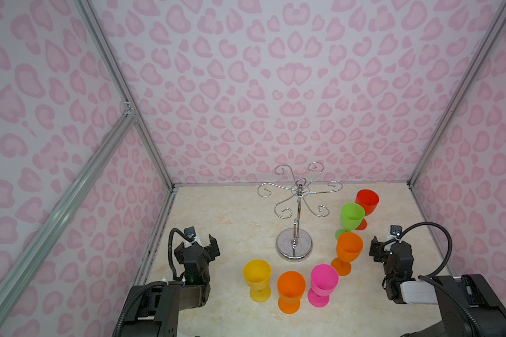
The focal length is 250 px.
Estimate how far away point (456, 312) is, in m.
0.460
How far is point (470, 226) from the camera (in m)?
0.915
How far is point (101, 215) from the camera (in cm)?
81.3
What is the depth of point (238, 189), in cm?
121.7
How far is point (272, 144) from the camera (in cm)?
109.5
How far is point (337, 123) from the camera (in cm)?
103.1
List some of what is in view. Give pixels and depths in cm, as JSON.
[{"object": "yellow plastic wine glass", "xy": [257, 273], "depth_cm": 82.6}, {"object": "green plastic wine glass", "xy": [353, 214], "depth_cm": 96.8}, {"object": "pink plastic wine glass", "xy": [324, 280], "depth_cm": 78.5}, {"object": "red plastic wine glass", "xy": [369, 199], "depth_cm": 95.7}, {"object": "aluminium diagonal frame bar", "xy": [128, 118], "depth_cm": 89.9}, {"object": "chrome wine glass rack", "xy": [295, 244], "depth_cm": 99.8}]
